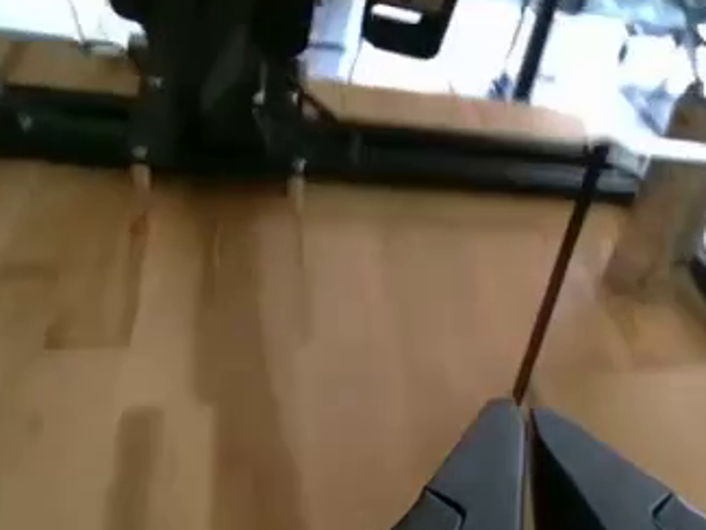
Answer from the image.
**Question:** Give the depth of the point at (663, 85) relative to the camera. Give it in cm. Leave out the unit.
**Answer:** 320.0

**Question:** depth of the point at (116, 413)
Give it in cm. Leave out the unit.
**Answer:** 37.5

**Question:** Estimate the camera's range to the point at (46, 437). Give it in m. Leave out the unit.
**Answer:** 0.361

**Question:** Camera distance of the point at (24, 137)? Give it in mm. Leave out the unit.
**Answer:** 531

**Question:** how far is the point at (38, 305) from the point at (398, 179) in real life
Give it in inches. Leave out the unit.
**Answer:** 10.9

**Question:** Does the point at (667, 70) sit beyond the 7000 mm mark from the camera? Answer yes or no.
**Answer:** No.

